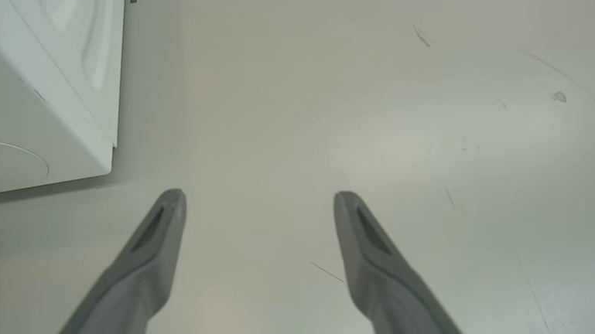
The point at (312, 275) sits 17 in from the camera.
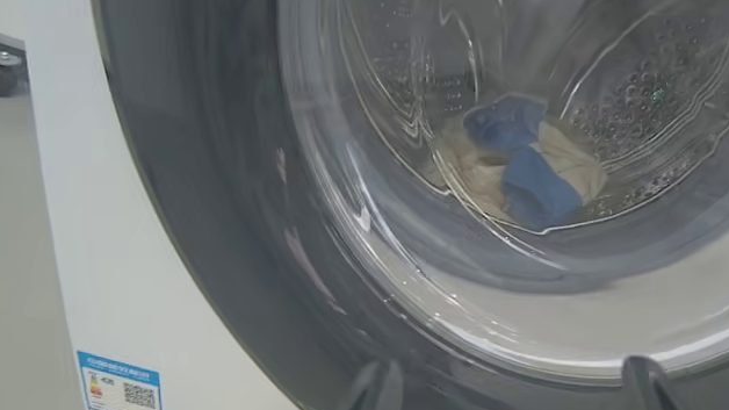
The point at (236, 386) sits 16 in from the camera.
